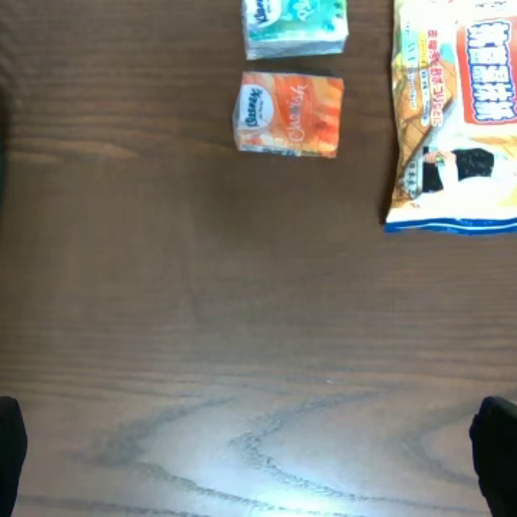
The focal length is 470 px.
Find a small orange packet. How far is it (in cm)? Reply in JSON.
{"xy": [289, 102], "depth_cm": 32.8}
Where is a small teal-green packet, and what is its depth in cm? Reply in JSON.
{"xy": [292, 28], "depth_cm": 33.3}
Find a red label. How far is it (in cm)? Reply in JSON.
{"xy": [496, 106], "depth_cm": 31.0}
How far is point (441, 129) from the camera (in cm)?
31.1
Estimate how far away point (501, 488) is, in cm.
8.3
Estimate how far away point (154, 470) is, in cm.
33.0
